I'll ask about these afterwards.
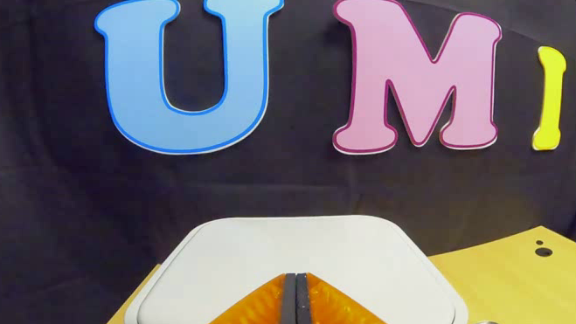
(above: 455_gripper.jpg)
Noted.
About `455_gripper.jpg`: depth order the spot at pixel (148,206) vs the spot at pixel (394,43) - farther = spot at pixel (148,206)
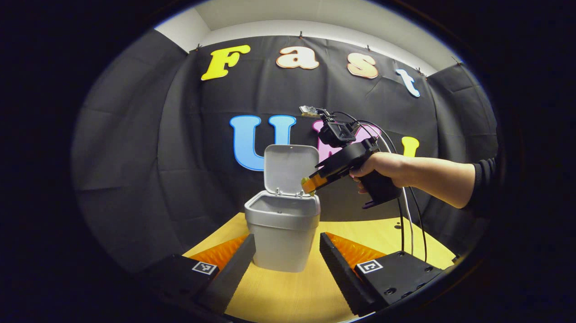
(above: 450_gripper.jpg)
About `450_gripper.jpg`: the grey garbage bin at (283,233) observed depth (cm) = 33.1
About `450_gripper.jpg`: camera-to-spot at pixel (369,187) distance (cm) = 22.6
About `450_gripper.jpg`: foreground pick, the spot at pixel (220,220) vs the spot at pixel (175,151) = spot at pixel (175,151)
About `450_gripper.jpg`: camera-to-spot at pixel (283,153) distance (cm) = 49.4
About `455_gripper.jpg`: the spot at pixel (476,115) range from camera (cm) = 46.2
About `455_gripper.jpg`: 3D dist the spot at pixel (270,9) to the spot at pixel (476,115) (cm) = 45.0
